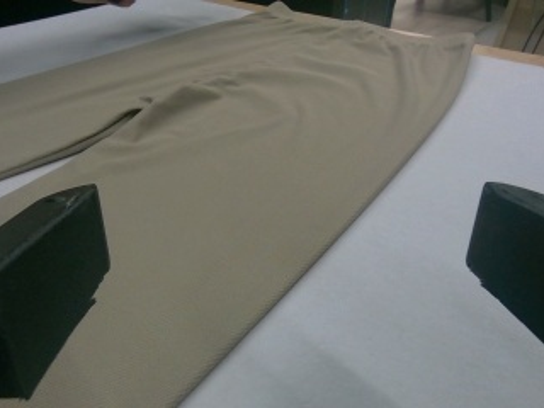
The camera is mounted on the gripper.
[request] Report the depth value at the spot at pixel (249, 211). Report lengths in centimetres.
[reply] Approx. 20 cm.
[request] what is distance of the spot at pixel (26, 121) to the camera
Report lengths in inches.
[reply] Approx. 11 in.
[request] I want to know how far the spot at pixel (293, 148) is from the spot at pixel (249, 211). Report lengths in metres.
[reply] Approx. 0.07 m.
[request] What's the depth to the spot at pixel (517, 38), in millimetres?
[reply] Approx. 1305 mm.
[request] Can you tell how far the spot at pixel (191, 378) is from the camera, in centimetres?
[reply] Approx. 13 cm.
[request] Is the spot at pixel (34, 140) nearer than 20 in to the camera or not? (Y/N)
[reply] Y.
